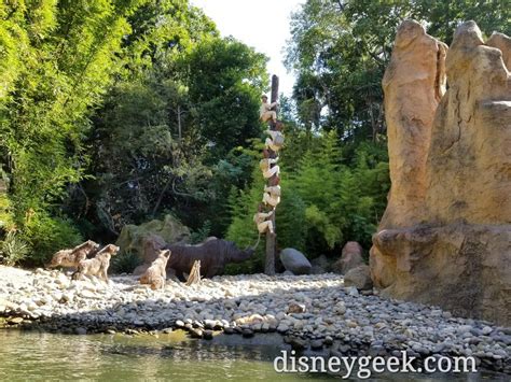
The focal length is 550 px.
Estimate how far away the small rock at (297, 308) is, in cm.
617.2
